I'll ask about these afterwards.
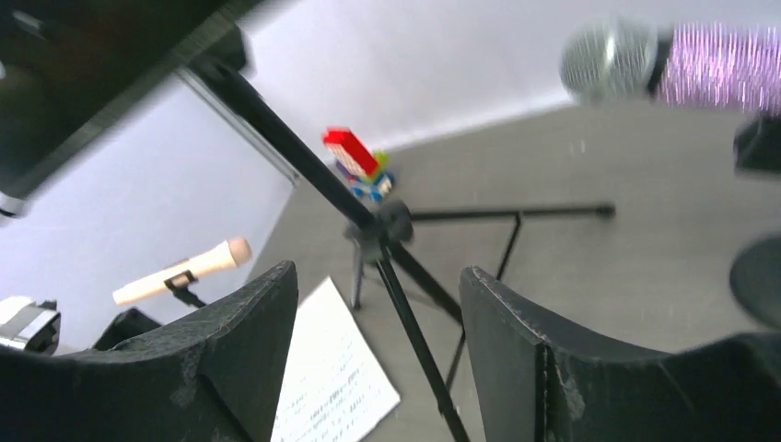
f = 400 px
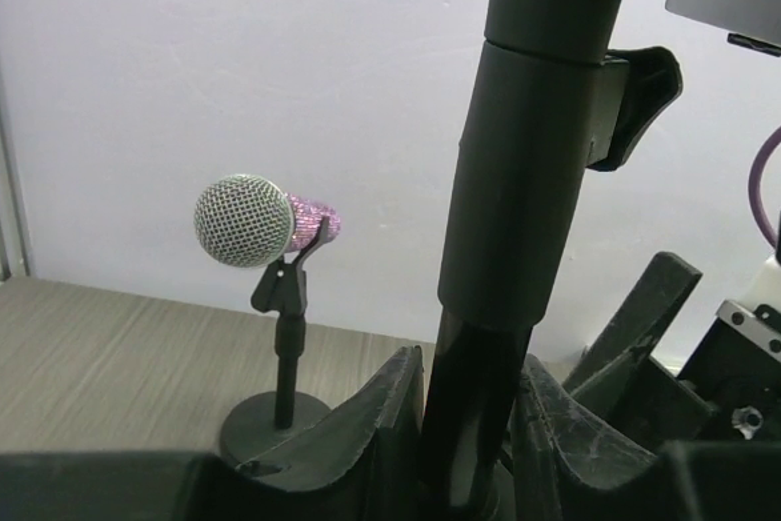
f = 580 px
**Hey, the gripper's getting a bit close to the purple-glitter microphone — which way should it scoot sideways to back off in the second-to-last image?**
Left

